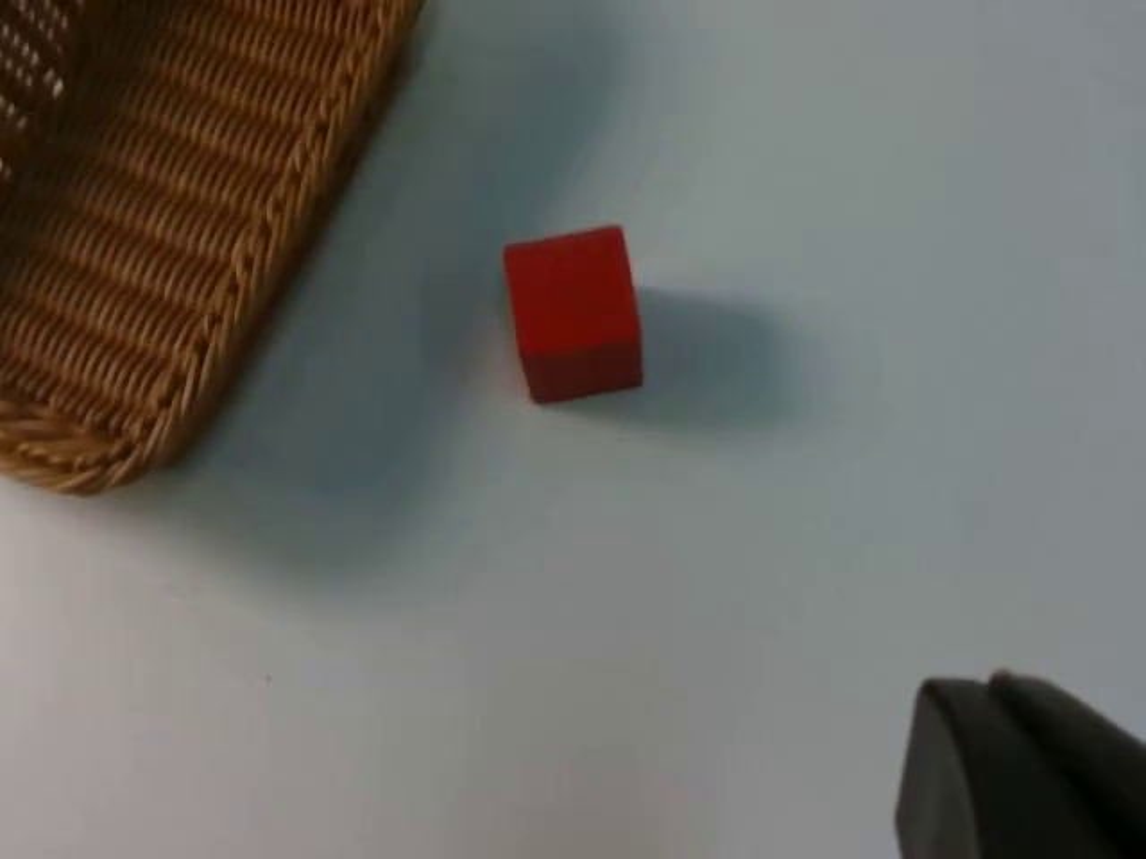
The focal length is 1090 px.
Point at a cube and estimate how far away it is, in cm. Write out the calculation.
Pixel: (573, 312)
Edge pixels: (560, 235), (590, 397)
Apparent size = sqrt((590 - 560)^2 + (397 - 235)^2) = 165 px
Real size ≈ 6.9 cm
Distance = focal length * real size / apparent size = 1090 * 6.9 / 165 = 45.6 cm
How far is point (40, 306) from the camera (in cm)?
48.5
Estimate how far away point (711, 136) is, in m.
0.498
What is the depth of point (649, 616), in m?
0.430
